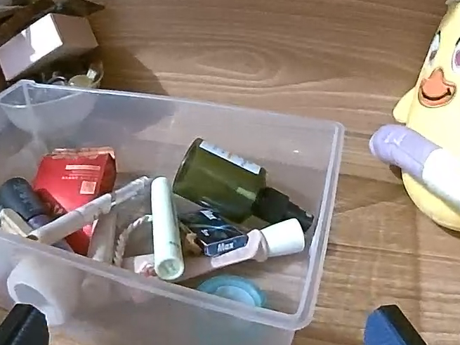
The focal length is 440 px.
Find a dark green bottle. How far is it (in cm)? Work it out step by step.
Pixel: (217, 178)
Edge pixels: (233, 220), (260, 165)
Size in pixels = sqrt((260 - 233)^2 + (220 - 165)^2) = 61 px
True size: about 4.0 cm
Distance from the camera = focal length * true size / size in pixels = 440 * 4.0 / 61 = 28.9 cm
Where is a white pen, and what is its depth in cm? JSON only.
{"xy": [76, 219], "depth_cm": 24.8}
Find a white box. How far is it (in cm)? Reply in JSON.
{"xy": [53, 38], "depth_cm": 34.4}
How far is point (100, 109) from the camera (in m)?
0.32
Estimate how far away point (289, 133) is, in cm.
28.1
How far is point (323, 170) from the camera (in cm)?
28.8
